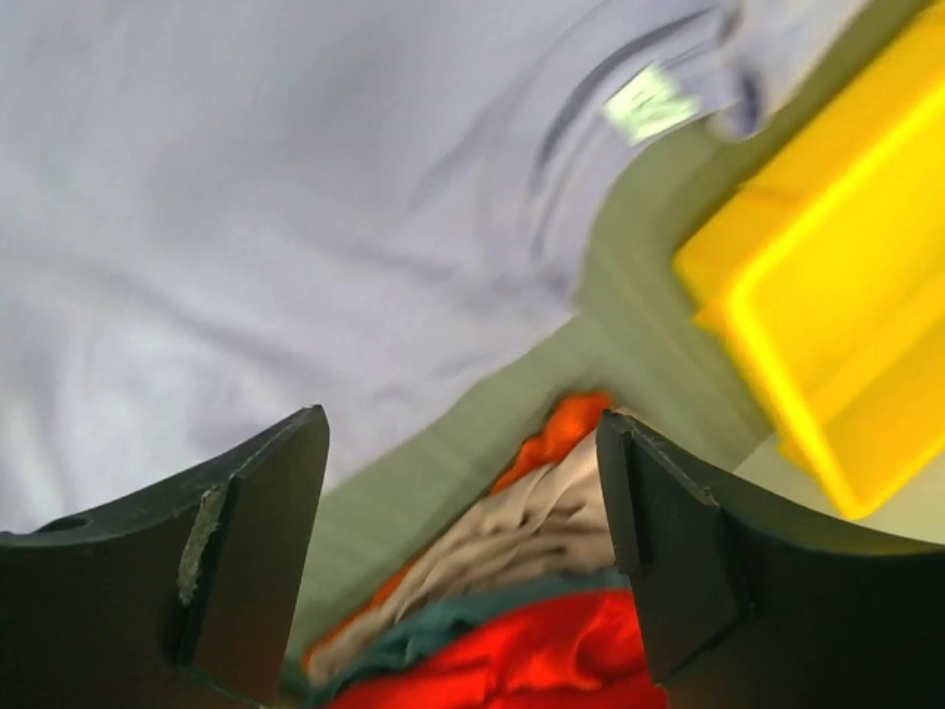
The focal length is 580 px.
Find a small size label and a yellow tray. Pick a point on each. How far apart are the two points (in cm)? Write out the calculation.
Small size label: pixel (647, 107), depth ≈ 24.6 cm
Yellow tray: pixel (815, 272), depth ≈ 35.5 cm
Difference in the image plane ≈ 14.8 cm
Depth difference = 35.5 - 24.6 = 10.9 cm
Total distance = √(difference in the image plane² + depth difference²) = √(14.8² + 10.9²) = 18.4 cm
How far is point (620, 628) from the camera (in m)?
0.27
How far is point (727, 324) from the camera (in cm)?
27.1
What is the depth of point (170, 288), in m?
0.23
